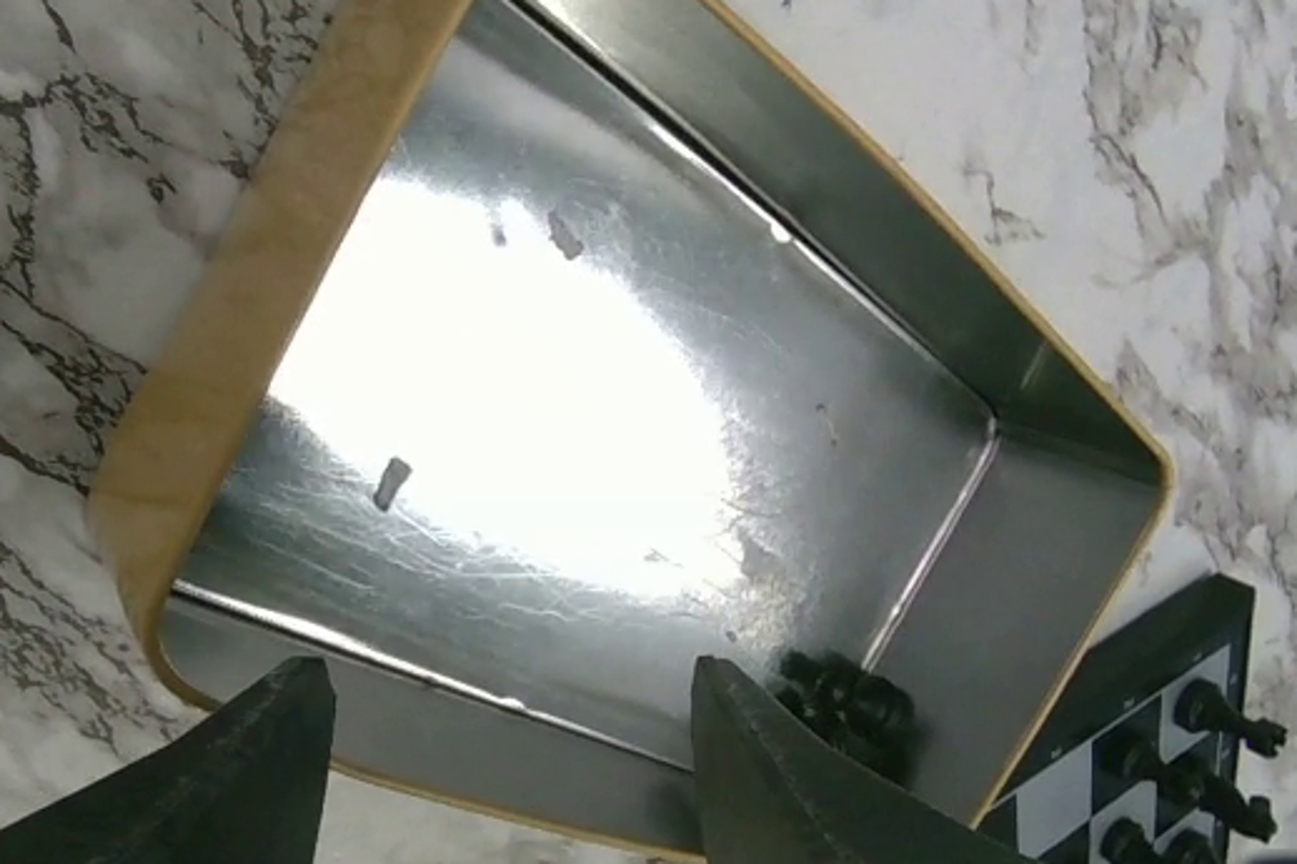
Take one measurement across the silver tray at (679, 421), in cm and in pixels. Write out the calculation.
Physical size: about 13.9 cm
Edge pixels: (510, 815), (870, 153)
Apparent size = sqrt((870 - 510)^2 + (815 - 153)^2) = 754 px
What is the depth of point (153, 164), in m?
0.164
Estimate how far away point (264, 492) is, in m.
0.190
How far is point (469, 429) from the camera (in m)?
0.204
